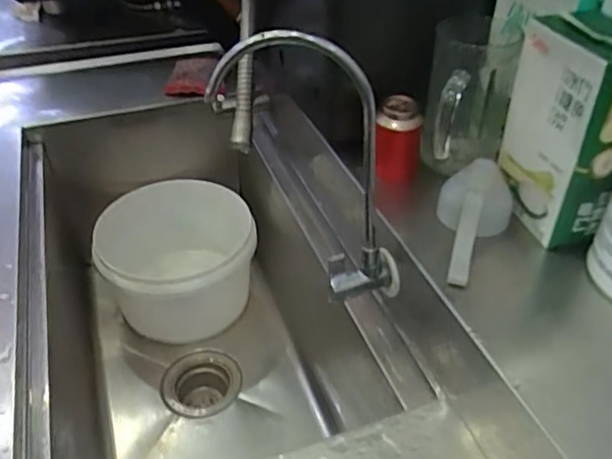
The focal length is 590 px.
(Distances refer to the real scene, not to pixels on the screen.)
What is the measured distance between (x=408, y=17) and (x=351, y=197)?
0.240 metres

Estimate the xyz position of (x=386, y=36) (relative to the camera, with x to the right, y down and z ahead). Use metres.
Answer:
(0.098, -0.235, 0.712)

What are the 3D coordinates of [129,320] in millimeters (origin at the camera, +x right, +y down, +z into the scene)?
(-278, 143, 925)

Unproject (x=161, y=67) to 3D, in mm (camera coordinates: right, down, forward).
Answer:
(-266, -298, 1080)

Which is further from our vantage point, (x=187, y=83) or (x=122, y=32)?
(x=122, y=32)

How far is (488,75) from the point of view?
1.756 ft

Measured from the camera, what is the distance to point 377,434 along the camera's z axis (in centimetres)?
45.7

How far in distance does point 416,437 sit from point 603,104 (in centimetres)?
28.2

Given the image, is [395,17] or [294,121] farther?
[294,121]

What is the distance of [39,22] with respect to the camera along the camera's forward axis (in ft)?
4.515

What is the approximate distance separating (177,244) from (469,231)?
66.2 centimetres

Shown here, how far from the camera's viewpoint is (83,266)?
40.28 inches

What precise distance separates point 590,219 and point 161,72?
2.647 ft

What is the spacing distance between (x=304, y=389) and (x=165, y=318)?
0.242 metres

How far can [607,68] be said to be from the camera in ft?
1.281

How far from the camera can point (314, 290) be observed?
2.899ft

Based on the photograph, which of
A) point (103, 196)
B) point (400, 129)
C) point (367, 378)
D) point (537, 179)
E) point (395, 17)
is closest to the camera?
point (537, 179)

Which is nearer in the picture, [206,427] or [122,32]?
[206,427]

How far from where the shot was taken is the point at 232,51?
422mm

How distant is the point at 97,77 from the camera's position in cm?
103.6

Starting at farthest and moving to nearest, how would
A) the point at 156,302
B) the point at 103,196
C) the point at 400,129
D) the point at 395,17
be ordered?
the point at 103,196 > the point at 156,302 > the point at 395,17 > the point at 400,129

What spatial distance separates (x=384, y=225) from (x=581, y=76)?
190 mm

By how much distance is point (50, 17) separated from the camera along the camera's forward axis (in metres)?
1.344
